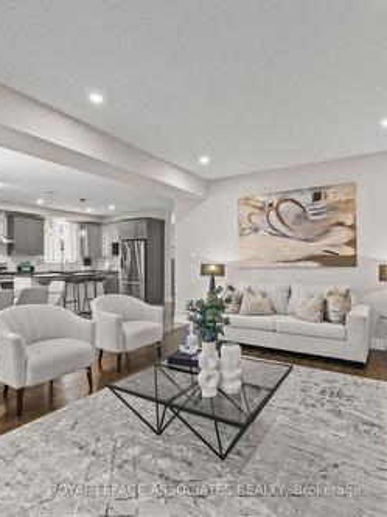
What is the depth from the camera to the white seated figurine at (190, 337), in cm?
258.0
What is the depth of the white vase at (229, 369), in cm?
208.4
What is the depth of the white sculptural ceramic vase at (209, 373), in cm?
204.5
